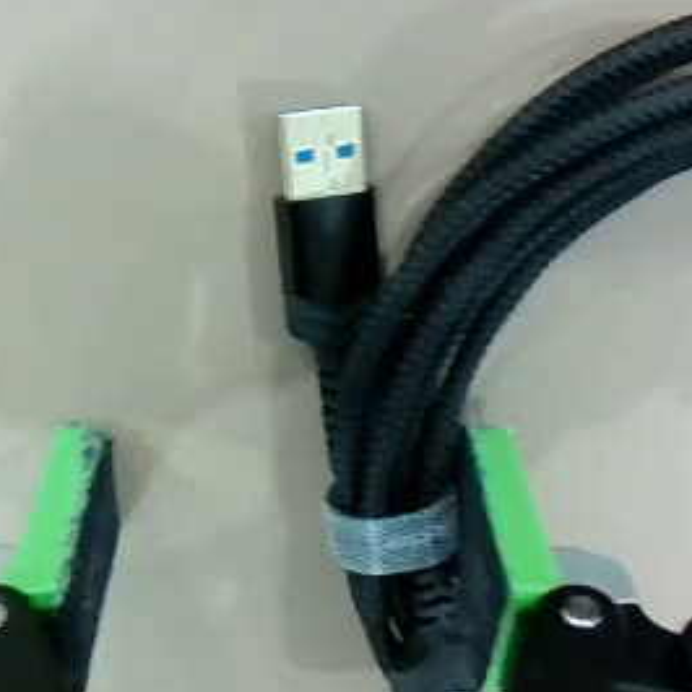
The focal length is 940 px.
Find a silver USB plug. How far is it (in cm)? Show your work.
Location: (323, 162)
Edge pixels: (319, 110), (326, 195)
Apparent span = √((326 - 319)² + (195 - 110)²) = 85 px
True span ≈ 1.2 cm
Depth = focal length · true span / apparent span = 940 · 1.2 / 85 = 13.3 cm
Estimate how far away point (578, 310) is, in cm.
14.3
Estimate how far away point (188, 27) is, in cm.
12.8
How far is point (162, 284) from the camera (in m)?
0.141
